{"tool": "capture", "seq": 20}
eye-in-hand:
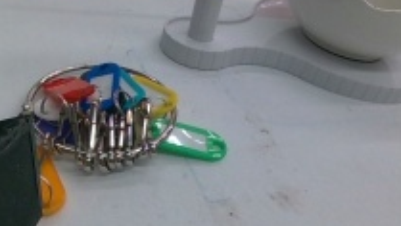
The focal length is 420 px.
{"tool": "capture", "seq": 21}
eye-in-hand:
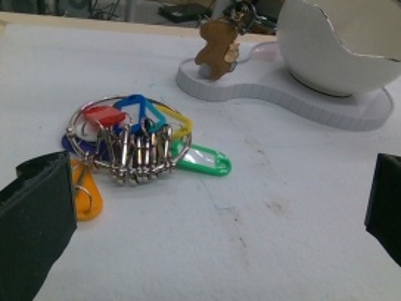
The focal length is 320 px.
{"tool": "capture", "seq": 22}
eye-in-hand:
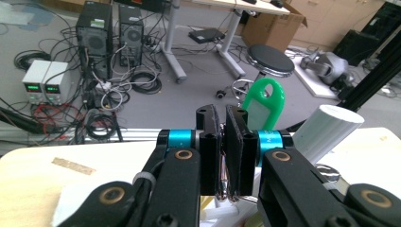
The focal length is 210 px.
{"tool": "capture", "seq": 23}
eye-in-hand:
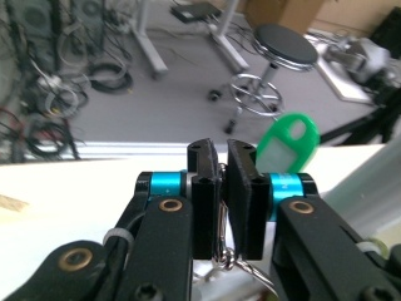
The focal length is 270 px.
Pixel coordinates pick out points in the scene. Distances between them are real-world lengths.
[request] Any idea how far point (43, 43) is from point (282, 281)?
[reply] approx 140.6 centimeters
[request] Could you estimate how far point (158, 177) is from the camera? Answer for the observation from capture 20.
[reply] Its depth is about 22.1 centimeters.
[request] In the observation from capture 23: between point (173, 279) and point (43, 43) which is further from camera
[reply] Point (43, 43) is deeper.
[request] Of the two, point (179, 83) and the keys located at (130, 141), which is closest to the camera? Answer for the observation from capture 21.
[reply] The keys located at (130, 141) are in front.
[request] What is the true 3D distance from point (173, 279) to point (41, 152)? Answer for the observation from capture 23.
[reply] About 112.0 centimeters, straight-line.
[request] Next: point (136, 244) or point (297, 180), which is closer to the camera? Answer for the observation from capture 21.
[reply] Point (136, 244) is in front.
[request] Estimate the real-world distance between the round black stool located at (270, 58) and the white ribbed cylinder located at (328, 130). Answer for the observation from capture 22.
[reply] 123.2 centimeters
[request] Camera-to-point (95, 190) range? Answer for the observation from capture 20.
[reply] I'd say 20.5 centimeters.
